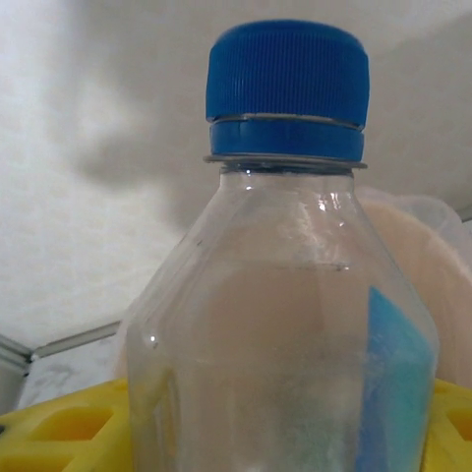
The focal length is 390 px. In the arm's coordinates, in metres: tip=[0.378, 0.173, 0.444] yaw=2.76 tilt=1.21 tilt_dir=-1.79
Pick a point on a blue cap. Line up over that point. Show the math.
Blue cap: pixel (302, 71)
Spot straight below the gripper: (279, 388)
Error right in the image: about 0.029 m
Error up in the image: about 0.030 m
Image right, in the arm's axes = (cos(yaw), sin(yaw)) = (cos(2.76), sin(2.76)) = (-0.928, 0.372)
Image up, in the arm's axes = (-sin(yaw), cos(yaw)) = (-0.372, -0.928)
Move = error right * image right + error up * image up = 0.029 * (-0.928, 0.372) + 0.030 * (-0.372, -0.928) = (-0.038, -0.017) m
New position = tip + move = (0.378, 0.173) + (-0.038, -0.017) = (0.340, 0.156) m
Length of the move = sqrt((-0.038)^2 + (-0.017)^2) = 0.042 m
Lined up already (within 0.02 m)? 0.042 >= 0.02, so no
